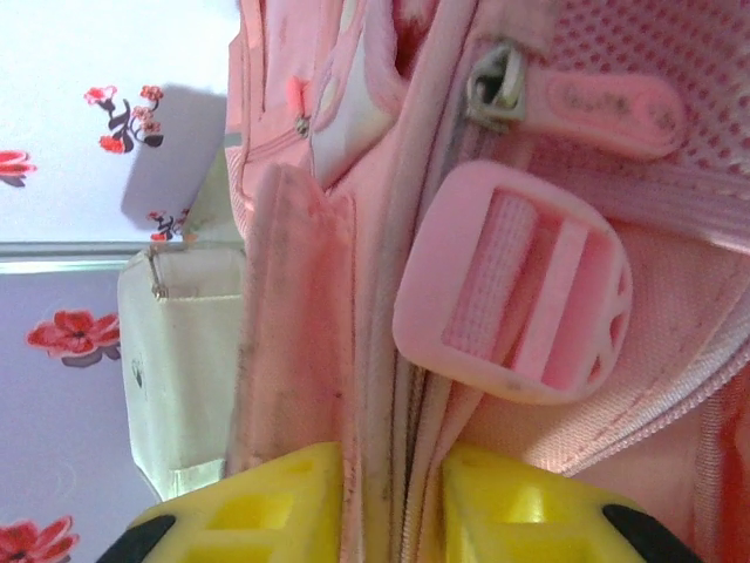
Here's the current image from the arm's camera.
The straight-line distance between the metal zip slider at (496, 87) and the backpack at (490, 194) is 1.9 cm.
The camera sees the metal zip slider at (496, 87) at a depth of 7.5 cm.
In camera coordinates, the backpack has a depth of 7.1 cm.
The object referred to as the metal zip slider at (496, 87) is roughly 1.3 cm long.
